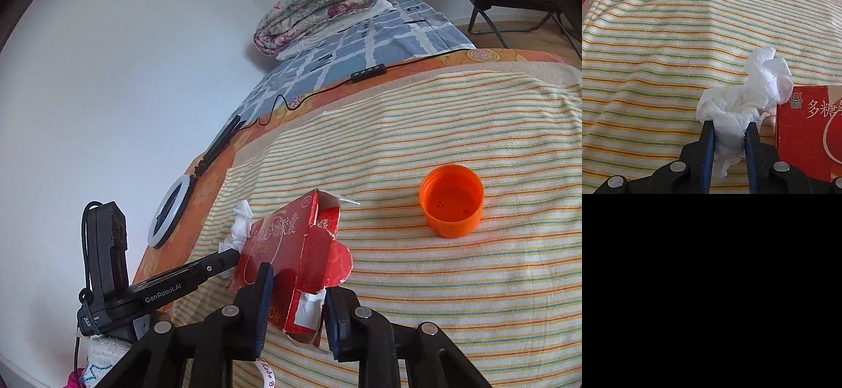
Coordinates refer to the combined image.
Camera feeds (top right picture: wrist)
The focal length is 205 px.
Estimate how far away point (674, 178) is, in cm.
6.7
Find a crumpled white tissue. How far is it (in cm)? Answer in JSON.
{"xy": [750, 92], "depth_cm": 12.0}
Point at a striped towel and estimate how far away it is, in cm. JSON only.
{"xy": [661, 52], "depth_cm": 16.0}
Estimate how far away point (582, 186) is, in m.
0.093
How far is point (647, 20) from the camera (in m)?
0.175
